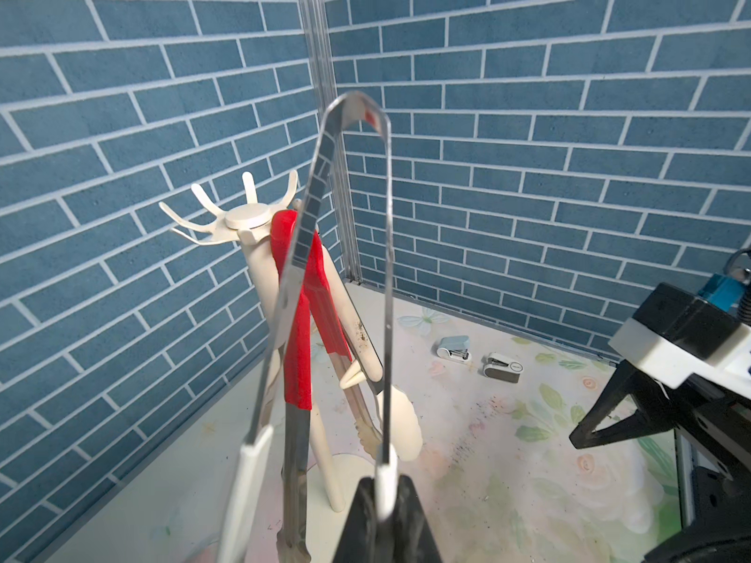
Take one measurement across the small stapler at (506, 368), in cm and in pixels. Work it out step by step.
Real size: about 6.6 cm
Edge pixels: (484, 363), (521, 372)
Size in pixels = sqrt((521 - 484)^2 + (372 - 363)^2) = 38 px
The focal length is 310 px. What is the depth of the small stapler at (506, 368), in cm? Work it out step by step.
Depth = focal length * real size / size in pixels = 310 * 6.6 / 38 = 53.8 cm
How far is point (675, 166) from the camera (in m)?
0.454
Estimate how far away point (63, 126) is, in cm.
35.9
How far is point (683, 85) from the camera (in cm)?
40.8
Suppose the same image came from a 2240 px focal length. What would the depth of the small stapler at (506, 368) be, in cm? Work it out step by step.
Depth = focal length * real size / size in pixels = 2240 * 6.6 / 38 = 389.1 cm
